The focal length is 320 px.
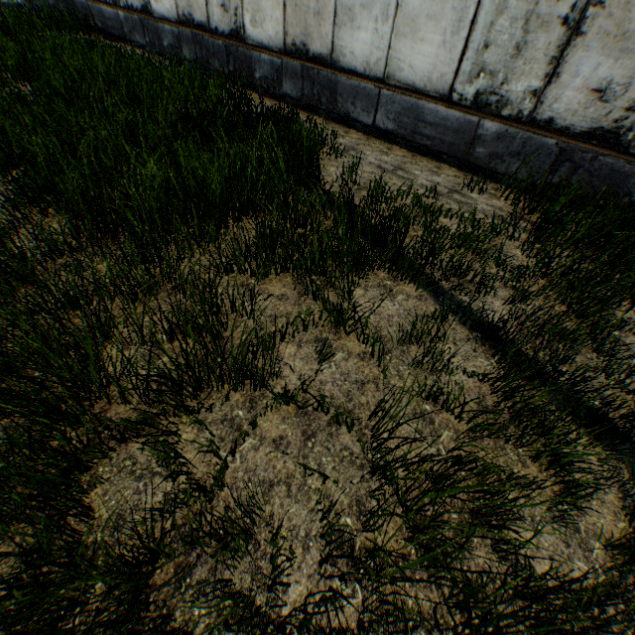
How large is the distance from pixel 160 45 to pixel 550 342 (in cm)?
1165

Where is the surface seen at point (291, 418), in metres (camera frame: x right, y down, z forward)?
(-0.19, 0.73, 2.32)

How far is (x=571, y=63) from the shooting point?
3.93 meters

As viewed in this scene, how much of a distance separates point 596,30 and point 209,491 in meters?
6.07

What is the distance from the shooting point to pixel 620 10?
11.4ft

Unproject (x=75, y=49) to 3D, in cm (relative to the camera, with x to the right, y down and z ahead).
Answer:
(-591, -657, 777)

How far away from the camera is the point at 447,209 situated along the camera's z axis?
164 inches

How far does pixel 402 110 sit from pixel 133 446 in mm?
6204

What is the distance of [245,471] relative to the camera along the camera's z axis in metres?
2.06

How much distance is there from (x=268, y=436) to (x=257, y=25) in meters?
8.10

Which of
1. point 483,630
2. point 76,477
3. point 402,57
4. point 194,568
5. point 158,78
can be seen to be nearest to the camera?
point 483,630

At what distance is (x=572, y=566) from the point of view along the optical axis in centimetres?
185

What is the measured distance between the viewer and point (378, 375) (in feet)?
8.56

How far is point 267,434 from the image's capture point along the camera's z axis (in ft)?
7.31

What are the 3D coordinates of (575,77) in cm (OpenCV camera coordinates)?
(324, -300, 398)

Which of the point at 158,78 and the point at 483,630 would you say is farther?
the point at 158,78

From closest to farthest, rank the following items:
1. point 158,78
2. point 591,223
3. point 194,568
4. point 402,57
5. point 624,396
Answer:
point 194,568 < point 624,396 < point 591,223 < point 402,57 < point 158,78

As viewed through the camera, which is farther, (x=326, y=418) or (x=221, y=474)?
(x=326, y=418)

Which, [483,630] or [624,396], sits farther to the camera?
[624,396]

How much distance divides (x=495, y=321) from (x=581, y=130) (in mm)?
3416

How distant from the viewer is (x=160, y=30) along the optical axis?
8422 mm

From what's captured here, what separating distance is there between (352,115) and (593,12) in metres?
3.56

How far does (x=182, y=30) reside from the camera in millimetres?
7906
